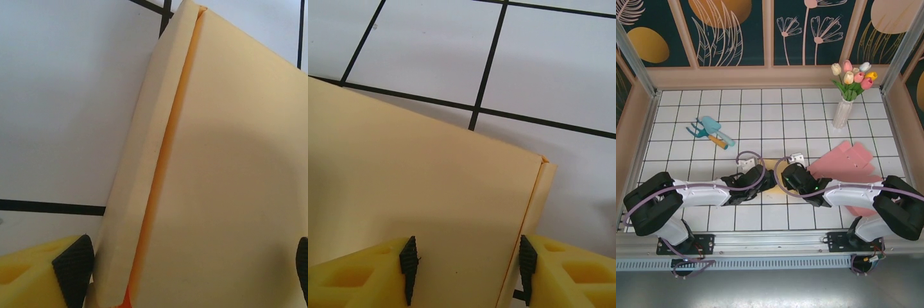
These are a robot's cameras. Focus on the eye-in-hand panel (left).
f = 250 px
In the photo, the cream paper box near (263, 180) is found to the right of the gripper.
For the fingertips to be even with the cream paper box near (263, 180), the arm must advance 0.5 in.
